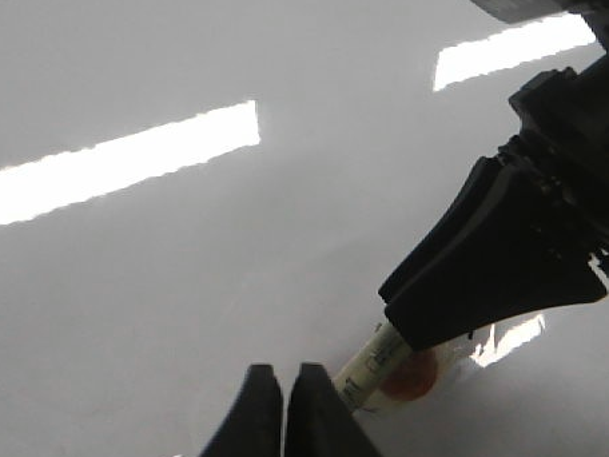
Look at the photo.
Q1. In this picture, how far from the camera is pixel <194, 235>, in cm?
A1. That's 31.3 cm.

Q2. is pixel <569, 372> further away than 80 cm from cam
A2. no

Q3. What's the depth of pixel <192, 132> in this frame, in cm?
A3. I'd estimate 33.9 cm.

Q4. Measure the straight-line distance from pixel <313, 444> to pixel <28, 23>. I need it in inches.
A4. About 12.5 in.

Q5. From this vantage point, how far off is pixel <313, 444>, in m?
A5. 0.086 m.

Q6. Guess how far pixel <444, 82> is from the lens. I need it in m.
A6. Approximately 0.427 m.

